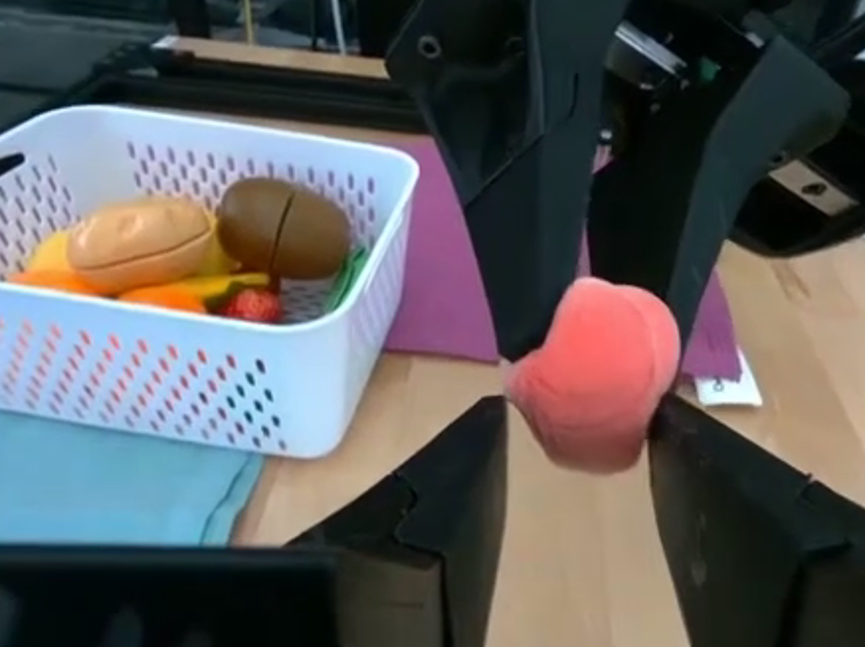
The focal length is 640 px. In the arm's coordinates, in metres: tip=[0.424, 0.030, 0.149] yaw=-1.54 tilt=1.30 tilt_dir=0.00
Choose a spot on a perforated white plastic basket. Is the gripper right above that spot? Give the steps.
Perforated white plastic basket: at (86, 361)
Spot straight below the gripper: (579, 422)
Error right in the picture ≈ -0.165 m
Error up in the picture ≈ 0.105 m
Picture right, in the arm's axes = (cos(yaw), sin(yaw)) = (cos(-1.54), sin(-1.54)) = (0.031, -1.000)
Picture up, in the arm's axes = (-sin(yaw), cos(yaw)) = (1.000, 0.031)
Move = error right · picture right + error up · picture up = -0.165 · (0.031, -1.000) + 0.105 · (1.000, 0.031) = (0.100, 0.168) m
New position = tip + move = (0.424, 0.030) + (0.100, 0.168) = (0.524, 0.198) m
Length of the move = √(0.100² + 0.168²) = 0.196 m
Lined up (within 0.02 m)? 0.196 ≥ 0.02, so no
